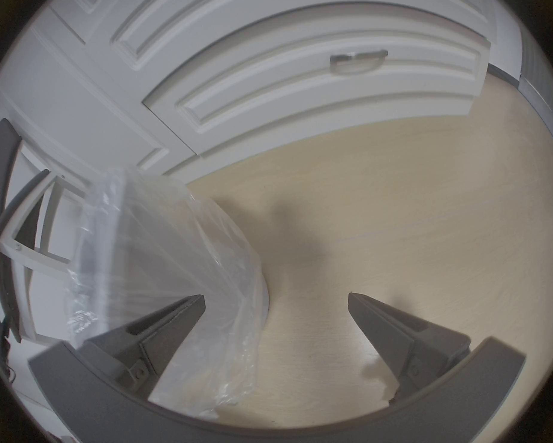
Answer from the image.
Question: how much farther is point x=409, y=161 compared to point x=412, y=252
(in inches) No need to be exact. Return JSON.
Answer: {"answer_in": 2}

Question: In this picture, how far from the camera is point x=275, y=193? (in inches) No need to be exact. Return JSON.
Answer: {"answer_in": 13}

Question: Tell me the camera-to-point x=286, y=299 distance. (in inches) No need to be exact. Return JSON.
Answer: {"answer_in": 10}

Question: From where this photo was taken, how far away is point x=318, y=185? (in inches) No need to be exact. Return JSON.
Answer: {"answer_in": 12}

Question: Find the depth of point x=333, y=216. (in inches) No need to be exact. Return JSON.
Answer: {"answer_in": 10}

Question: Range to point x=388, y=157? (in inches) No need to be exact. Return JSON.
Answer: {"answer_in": 10}

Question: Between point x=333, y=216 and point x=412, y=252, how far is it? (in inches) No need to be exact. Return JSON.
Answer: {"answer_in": 6}

